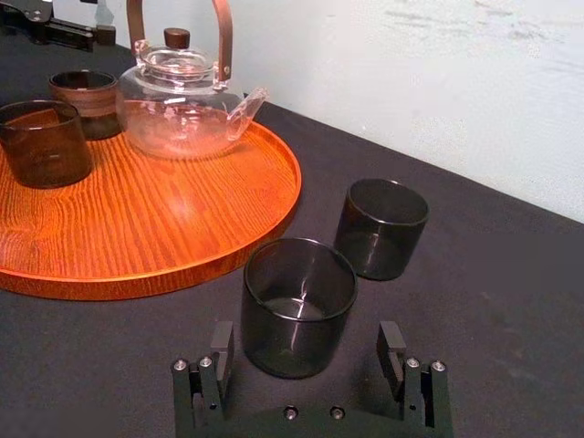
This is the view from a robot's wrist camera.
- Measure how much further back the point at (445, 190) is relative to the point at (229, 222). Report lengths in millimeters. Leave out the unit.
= 105
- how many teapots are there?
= there's one teapot.
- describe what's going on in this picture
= a gripper with two dark fingers is reaching toward a dark glass cup on a black surface, with another similar cup just behind it. to the left, a round orange-brown wooden tray holds a clear glass pot with a wooden handle and a couple of brownish cups. a pale wall runs along the back.
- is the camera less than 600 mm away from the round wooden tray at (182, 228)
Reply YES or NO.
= YES
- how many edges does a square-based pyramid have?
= eight edges
